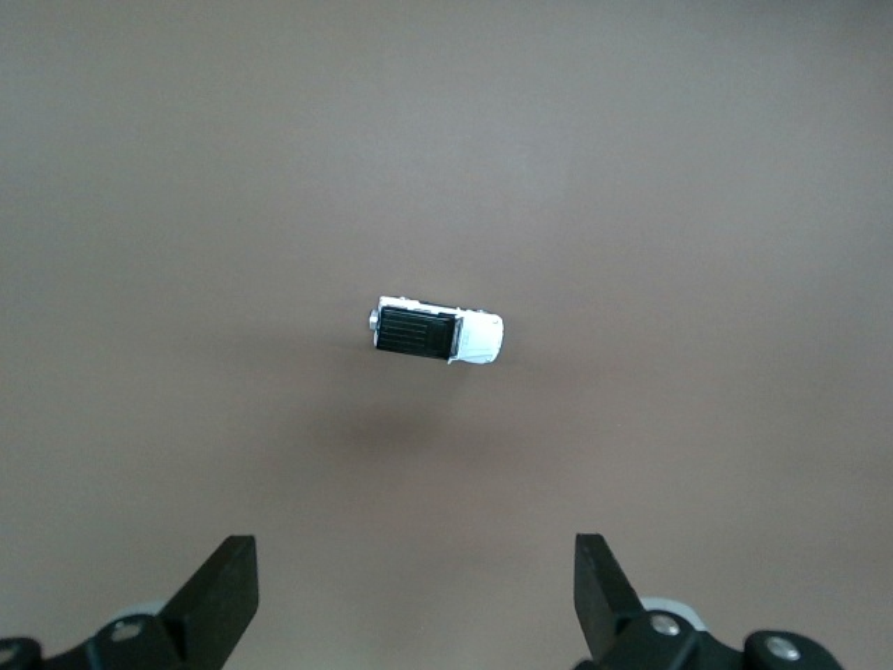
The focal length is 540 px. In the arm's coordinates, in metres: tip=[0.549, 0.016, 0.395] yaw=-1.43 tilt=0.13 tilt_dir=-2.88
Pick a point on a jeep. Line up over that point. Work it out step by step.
Jeep: pixel (440, 330)
Where the gripper would land: (433, 328)
Offset right in the picture: about 0.006 m
Offset up in the picture: about -0.002 m
Picture right, in the arm's axes = (cos(yaw), sin(yaw)) = (cos(-1.43), sin(-1.43)) = (0.140, -0.990)
Picture up, in the arm's axes = (-sin(yaw), cos(yaw)) = (0.990, 0.140)
Move = offset right * picture right + offset up * picture up = 0.006 * (0.140, -0.990) + (-0.002) * (0.990, 0.140) = (-0.001, -0.006) m
Target = tip + move = (0.549, 0.016) + (-0.001, -0.006) = (0.548, 0.010) m
Length of the move = sqrt((-0.001)^2 + (-0.006)^2) = 0.006 m
Lined up already (within 0.02 m)? 0.006 < 0.02, so yes
